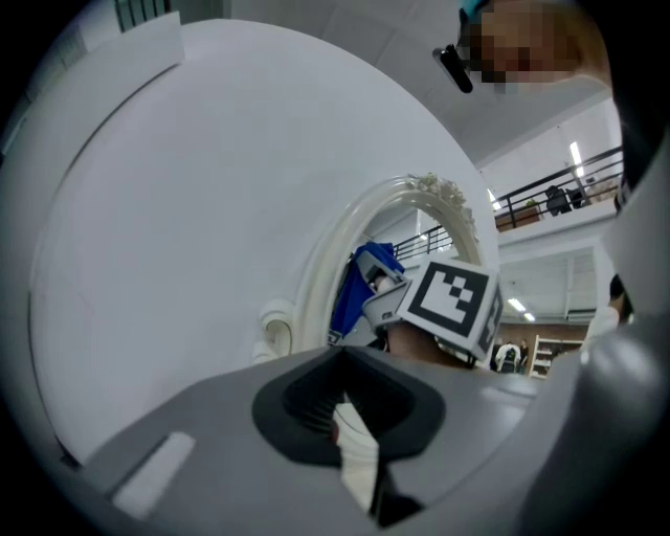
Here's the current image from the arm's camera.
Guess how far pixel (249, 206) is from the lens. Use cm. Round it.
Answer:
23 centimeters
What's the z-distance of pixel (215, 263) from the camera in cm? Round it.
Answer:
21 centimeters
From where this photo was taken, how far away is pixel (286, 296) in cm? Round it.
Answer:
23 centimeters
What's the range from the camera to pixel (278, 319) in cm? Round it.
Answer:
19 centimeters
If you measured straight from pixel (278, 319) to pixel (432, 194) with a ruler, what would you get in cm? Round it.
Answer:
42 centimeters
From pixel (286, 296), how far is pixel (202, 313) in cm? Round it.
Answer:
14 centimeters
